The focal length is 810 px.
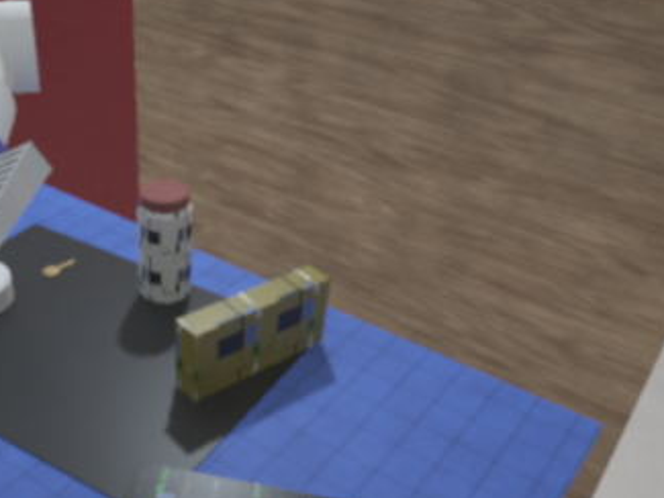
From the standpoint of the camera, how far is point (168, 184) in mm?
920

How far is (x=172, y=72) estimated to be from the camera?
4.420ft

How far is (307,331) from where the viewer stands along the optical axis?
0.897 metres

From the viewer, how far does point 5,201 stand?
46.4 cm

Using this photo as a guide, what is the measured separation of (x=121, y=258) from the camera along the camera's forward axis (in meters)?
1.030

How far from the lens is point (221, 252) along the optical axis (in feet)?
4.763

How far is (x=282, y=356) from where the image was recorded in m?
0.885
